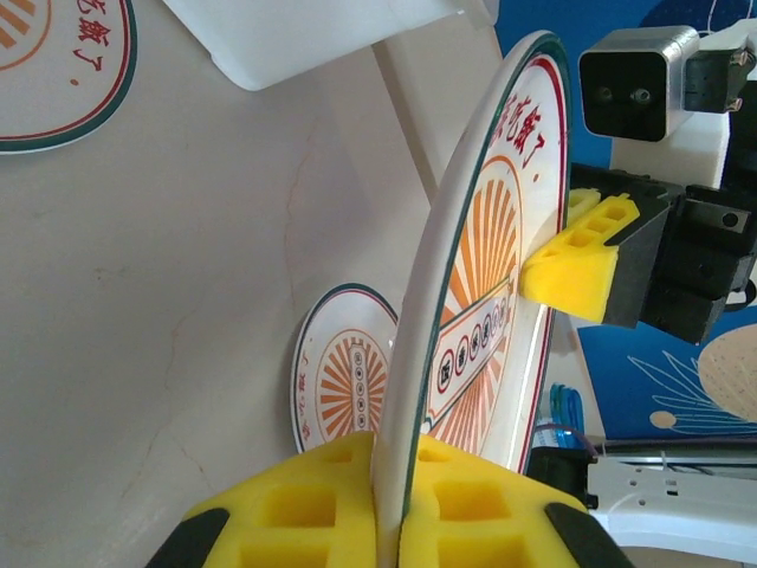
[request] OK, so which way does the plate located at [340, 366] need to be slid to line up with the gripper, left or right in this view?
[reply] right
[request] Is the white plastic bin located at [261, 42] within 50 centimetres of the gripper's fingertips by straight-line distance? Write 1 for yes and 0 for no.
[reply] 1
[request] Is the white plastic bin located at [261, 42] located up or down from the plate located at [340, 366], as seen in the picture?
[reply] up
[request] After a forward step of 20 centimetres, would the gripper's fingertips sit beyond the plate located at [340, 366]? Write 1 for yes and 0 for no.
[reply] 0
